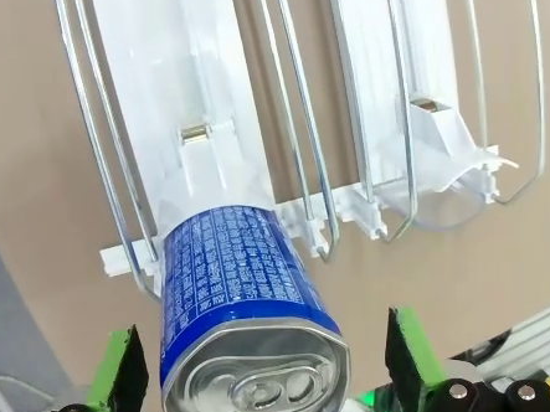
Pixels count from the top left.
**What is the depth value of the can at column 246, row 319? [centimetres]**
10.5 centimetres

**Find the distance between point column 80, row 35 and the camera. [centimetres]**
19.5 centimetres

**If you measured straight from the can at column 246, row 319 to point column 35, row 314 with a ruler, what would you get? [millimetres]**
200 millimetres

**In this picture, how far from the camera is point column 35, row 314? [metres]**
0.244 metres

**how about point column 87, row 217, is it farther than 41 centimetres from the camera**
no

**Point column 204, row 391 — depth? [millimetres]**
110 millimetres

